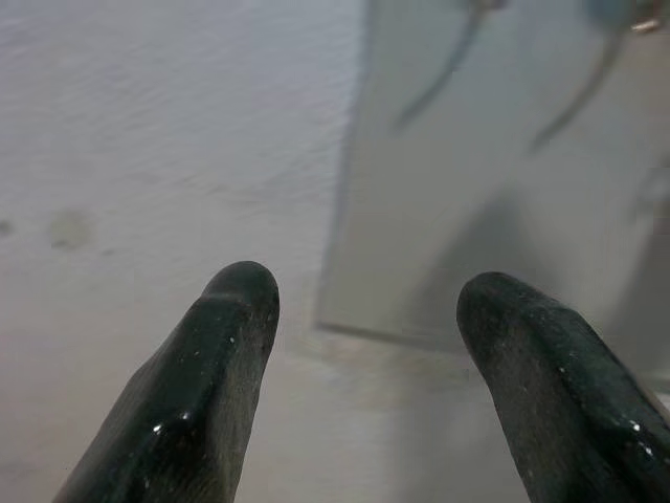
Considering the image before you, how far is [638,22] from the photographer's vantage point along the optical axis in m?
0.183

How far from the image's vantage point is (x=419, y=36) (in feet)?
0.626

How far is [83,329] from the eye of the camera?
0.259 meters

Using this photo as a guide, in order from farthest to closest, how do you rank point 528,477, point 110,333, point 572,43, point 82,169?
1. point 110,333
2. point 82,169
3. point 572,43
4. point 528,477

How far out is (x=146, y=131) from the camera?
215mm

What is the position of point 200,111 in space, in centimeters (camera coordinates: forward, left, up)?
(21.0, 6.8, 6.8)

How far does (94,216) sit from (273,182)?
4.00 inches

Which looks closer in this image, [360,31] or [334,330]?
[360,31]

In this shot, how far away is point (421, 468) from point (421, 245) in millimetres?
156

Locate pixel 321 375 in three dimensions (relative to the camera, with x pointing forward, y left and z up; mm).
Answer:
(259, 11, -76)

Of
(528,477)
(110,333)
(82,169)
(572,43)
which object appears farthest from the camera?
(110,333)

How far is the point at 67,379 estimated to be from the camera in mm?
274

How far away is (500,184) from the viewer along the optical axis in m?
0.210

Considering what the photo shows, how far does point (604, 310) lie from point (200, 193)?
0.735ft

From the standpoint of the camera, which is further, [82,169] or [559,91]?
[82,169]

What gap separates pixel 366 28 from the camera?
0.630 ft

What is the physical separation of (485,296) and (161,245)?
193mm

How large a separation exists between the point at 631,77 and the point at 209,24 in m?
0.191

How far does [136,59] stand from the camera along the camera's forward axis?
0.203 m

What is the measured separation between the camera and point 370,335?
247mm

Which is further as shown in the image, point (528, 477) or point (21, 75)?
point (21, 75)

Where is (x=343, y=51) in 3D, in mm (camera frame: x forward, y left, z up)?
(197, -2, 91)
